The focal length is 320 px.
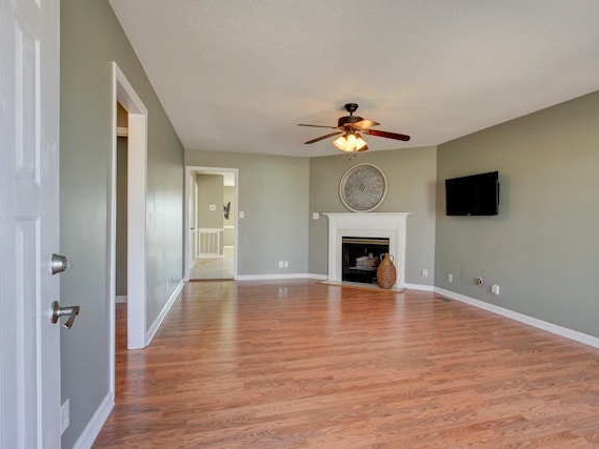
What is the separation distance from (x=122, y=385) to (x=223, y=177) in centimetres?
718

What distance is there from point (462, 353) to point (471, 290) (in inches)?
74.1

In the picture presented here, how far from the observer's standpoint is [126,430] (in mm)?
1722

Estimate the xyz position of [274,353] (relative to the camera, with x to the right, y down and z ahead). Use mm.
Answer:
(-211, 1099, 2685)

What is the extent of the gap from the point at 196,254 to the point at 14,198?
8209 mm

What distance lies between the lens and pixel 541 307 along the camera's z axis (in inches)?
132

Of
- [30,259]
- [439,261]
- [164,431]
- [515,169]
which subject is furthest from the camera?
[439,261]

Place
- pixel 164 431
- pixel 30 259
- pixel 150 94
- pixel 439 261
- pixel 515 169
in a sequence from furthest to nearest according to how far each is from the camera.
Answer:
pixel 439 261 > pixel 515 169 > pixel 150 94 > pixel 164 431 > pixel 30 259

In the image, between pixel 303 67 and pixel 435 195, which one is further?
pixel 435 195

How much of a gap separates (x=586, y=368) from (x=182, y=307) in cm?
408

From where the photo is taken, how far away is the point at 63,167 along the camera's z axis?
1.34 meters

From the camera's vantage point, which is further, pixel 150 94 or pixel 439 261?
pixel 439 261

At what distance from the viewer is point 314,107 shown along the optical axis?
3.37 m

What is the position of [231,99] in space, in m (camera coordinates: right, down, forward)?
(-0.69, -1.27, 3.22)

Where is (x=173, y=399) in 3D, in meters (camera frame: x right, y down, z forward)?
(-0.79, 1.10, 2.01)

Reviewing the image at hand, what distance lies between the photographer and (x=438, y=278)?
16.3 ft

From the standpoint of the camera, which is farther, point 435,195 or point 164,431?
point 435,195

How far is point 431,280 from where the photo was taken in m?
5.07

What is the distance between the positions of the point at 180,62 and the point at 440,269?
4.44m

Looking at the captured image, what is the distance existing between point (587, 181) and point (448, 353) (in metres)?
2.15

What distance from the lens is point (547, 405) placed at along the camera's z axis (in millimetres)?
1943

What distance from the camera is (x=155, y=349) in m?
2.75

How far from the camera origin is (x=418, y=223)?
515cm
